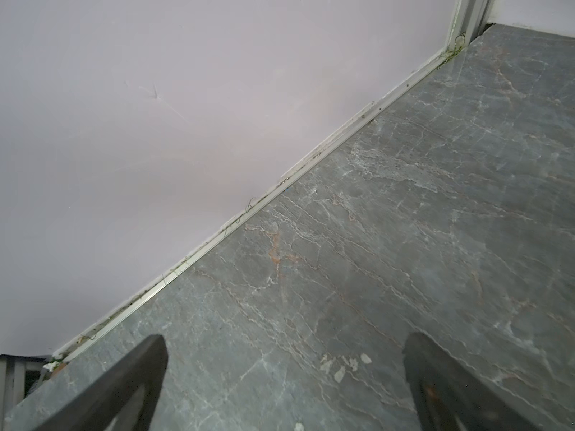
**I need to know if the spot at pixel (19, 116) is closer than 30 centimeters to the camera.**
yep

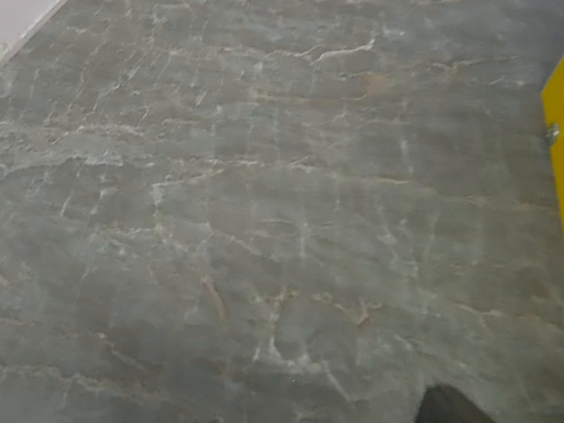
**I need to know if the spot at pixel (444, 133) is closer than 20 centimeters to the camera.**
nope

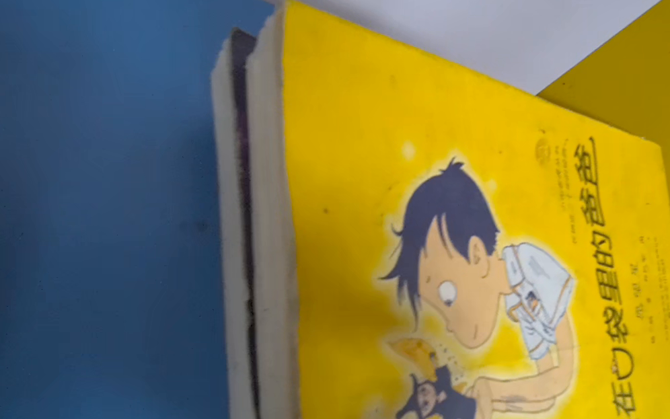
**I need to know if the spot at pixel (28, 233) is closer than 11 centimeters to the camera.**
nope

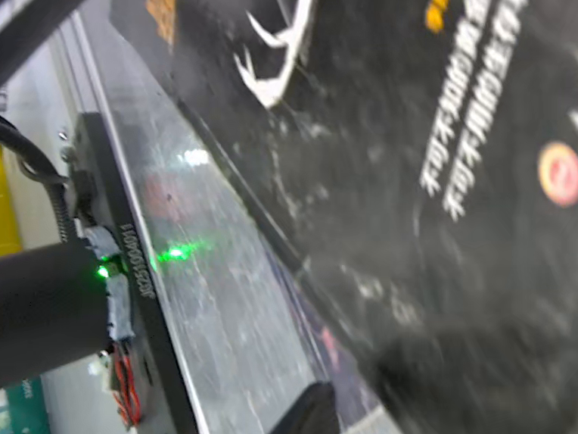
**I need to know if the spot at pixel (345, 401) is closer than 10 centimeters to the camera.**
nope

